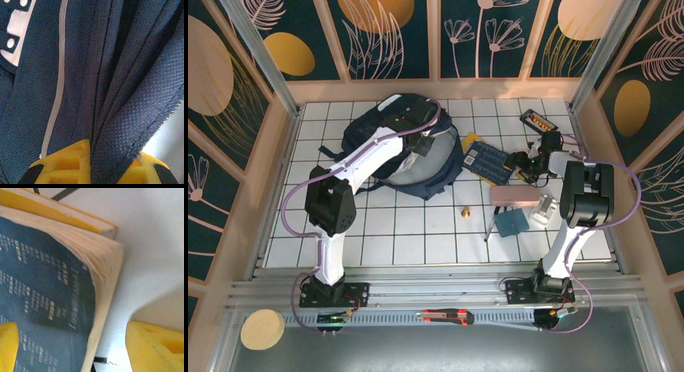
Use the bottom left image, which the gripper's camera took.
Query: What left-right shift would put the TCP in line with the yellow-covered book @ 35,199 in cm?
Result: Maybe 2.0 cm to the left.
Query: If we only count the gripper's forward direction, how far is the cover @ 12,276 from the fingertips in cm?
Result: Around 1.9 cm forward.
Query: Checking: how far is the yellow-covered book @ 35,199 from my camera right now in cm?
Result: About 10.3 cm from the camera.
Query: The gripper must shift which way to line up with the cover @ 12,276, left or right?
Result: My answer: left.
